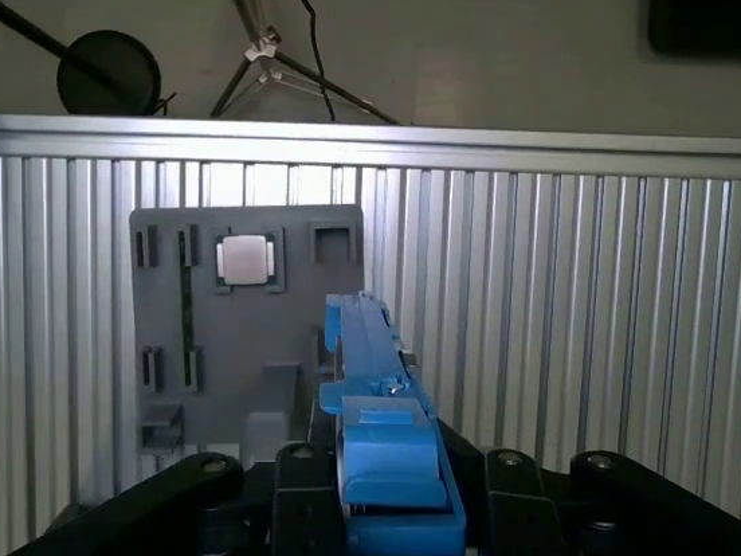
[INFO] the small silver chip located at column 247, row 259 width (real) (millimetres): 42
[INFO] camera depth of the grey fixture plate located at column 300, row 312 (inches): 19
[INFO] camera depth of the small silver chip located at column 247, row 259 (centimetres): 46
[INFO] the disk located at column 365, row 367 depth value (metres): 0.16
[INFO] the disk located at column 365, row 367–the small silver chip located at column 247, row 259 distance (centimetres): 31
